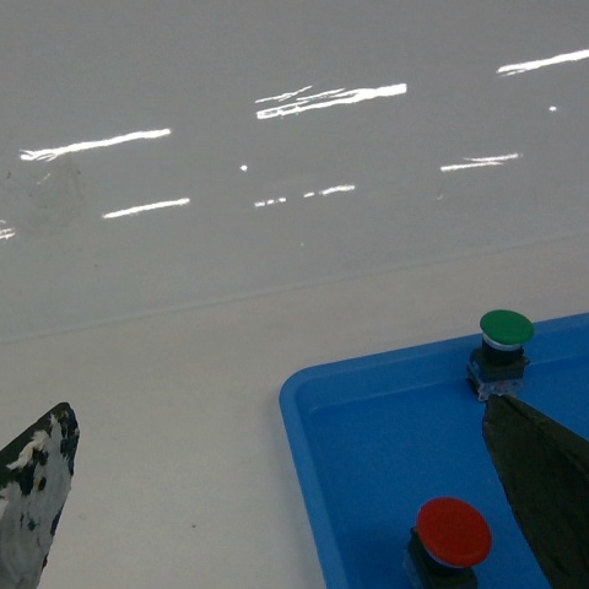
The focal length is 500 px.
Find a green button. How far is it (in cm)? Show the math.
Pixel: (503, 325)
Edges: (481, 327), (533, 327)
Size in the image = 533 - 481 = 52 px
True size ≈ 3.9 cm
Distance from the camera = focal length * true size / size in the image = 500 * 3.9 / 52 = 37.5 cm
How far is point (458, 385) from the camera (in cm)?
44.3
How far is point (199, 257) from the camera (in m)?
0.597
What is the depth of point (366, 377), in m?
0.441
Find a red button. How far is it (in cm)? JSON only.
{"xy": [454, 533], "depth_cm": 26.9}
